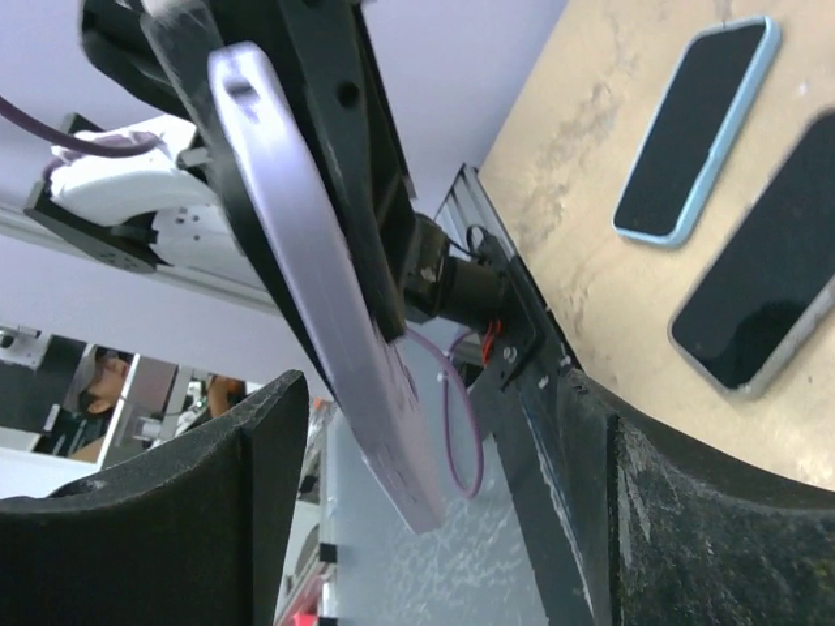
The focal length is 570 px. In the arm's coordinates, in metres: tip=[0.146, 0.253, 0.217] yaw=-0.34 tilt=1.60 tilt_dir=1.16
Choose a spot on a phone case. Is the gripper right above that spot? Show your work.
Phone case: at (672, 240)
Spot straight below the gripper: (433, 380)
Offset right in the image ~ -0.033 m (measured parallel to the ground, though from here the point appears right of the landing spot)
Offset up in the image ~ 0.198 m
Image right, in the arm's axes = (cos(yaw), sin(yaw)) = (cos(-0.34), sin(-0.34)) = (0.943, -0.333)
Image up, in the arm's axes = (-sin(yaw), cos(yaw)) = (0.333, 0.943)
Move = offset right * image right + offset up * image up = -0.033 * (0.943, -0.333) + 0.198 * (0.333, 0.943) = (0.035, 0.198) m
Goal = tip + move = (0.146, 0.253) + (0.035, 0.198) = (0.181, 0.451) m
Distance to move = sqrt(0.035**2 + 0.198**2) = 0.201 m
Lined up (within 0.02 m)? 0.201 >= 0.02, so no
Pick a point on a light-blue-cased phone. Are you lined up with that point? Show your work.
Light-blue-cased phone: at (680, 155)
Spot straight below the gripper: (433, 380)
Offset right in the image ~ 0.000 m
Offset up in the image ~ 0.249 m
Image right, in the arm's axes = (cos(yaw), sin(yaw)) = (cos(-0.34), sin(-0.34)) = (0.943, -0.333)
Image up, in the arm's axes = (-sin(yaw), cos(yaw)) = (0.333, 0.943)
Move = offset right * image right + offset up * image up = 0.000 * (0.943, -0.333) + 0.249 * (0.333, 0.943) = (0.083, 0.235) m
Goal = tip + move = (0.146, 0.253) + (0.083, 0.235) = (0.229, 0.488) m
Distance to move = sqrt(0.083**2 + 0.235**2) = 0.249 m
Lined up (within 0.02 m)? 0.249 >= 0.02, so no
